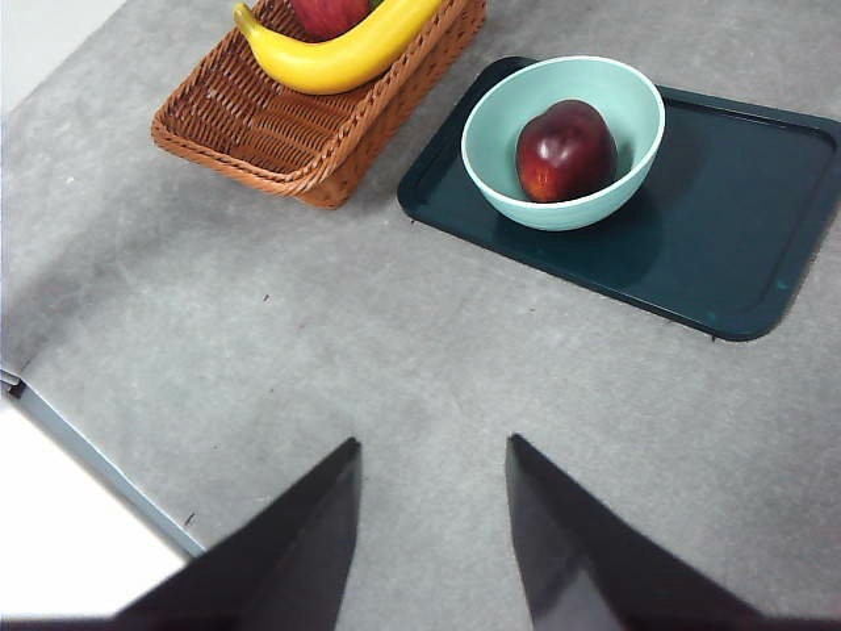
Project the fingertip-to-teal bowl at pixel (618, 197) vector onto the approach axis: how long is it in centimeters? 23.5 cm
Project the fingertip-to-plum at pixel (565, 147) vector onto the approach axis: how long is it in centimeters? 25.7 cm
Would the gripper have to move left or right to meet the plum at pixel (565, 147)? right
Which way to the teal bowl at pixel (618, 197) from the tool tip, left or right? right
